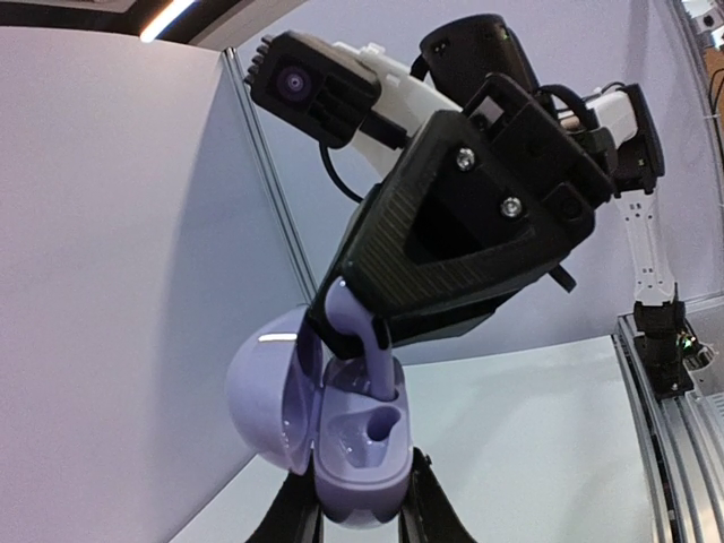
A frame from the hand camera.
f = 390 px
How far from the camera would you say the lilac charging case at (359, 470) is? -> about 2.6 in
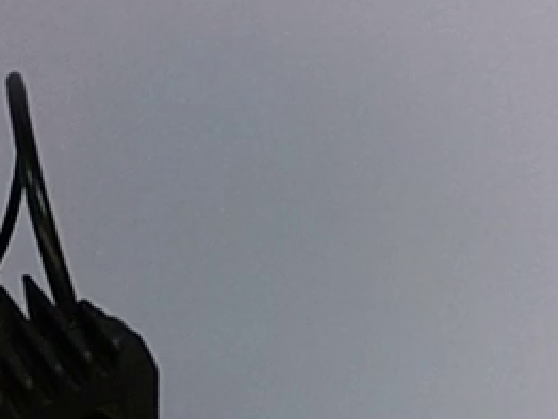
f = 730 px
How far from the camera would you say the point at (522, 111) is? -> about 20.0 in
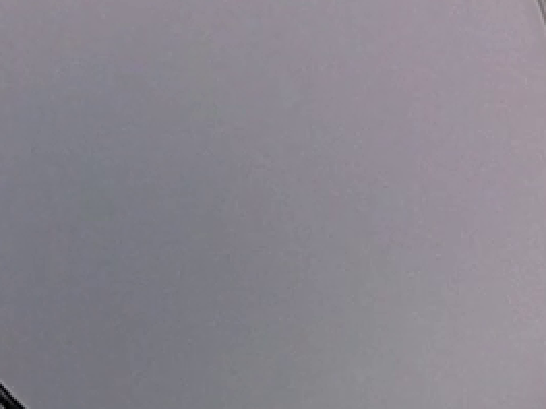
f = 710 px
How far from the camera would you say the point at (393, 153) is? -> about 25.1 in
